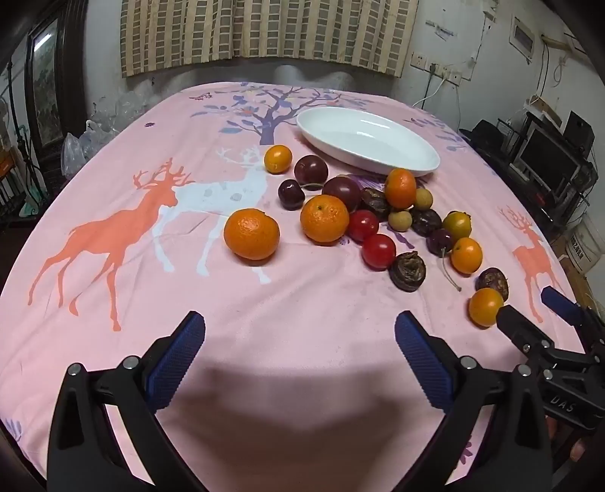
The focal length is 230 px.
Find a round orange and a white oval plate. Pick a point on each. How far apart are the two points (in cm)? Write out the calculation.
Round orange: pixel (250, 233), depth ~ 17.1 cm
White oval plate: pixel (370, 142), depth ~ 38.6 cm
Gap in the image plane ~ 25.1 cm
Depth gap = 38.6 - 17.1 = 21.5 cm
Straight-line distance = sqrt(gap in the image plane**2 + depth gap**2) = sqrt(25.1**2 + 21.5**2) = 33.0 cm
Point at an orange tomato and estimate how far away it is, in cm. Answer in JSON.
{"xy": [467, 255], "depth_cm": 19.1}
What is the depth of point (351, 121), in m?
0.424
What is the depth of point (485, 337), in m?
0.157
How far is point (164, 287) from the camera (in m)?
0.164
